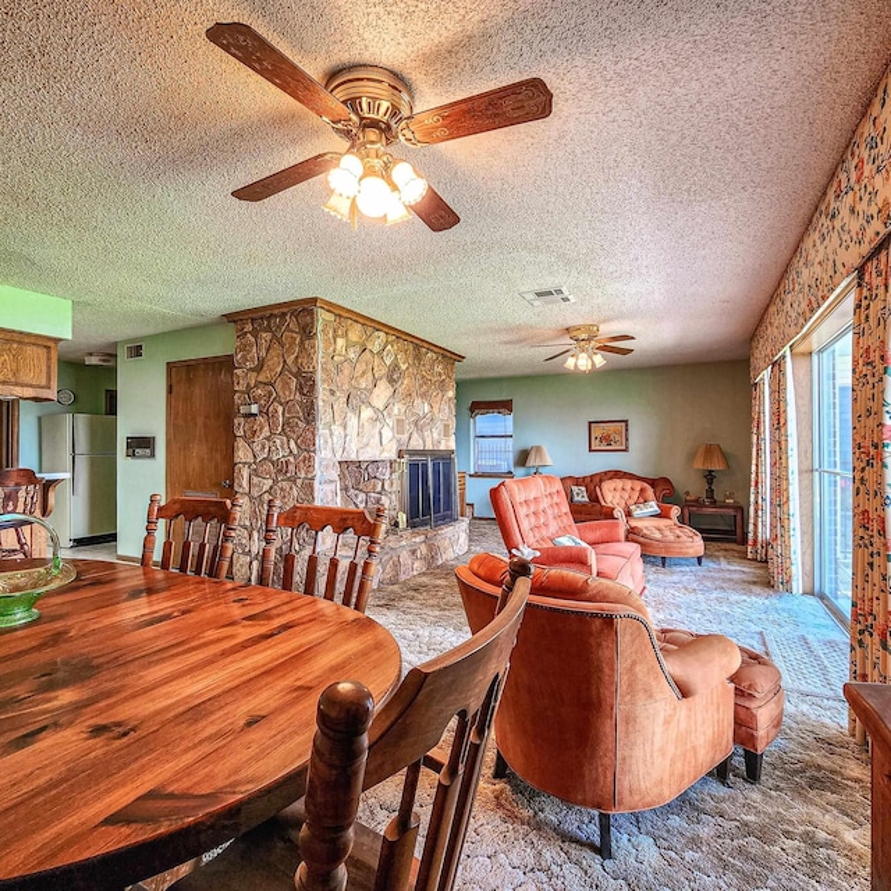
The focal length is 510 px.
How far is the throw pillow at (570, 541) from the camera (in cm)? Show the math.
Opposite edges: (553, 543), (588, 544)
Real size ≈ 27.2 cm
Size in the image = √((588 - 553)² + (544 - 543)²) = 35 px
Depth = focal length × real size / size in the image = 510 × 27.2 / 35 = 396.3 cm
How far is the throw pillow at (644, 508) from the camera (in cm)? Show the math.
Opposite edges: (629, 511), (659, 507)
Real size ≈ 37.7 cm
Size in the image = √((659 - 629)² + (511 - 507)²) = 30 px
Depth = focal length × real size / size in the image = 510 × 37.7 / 30 = 640.9 cm
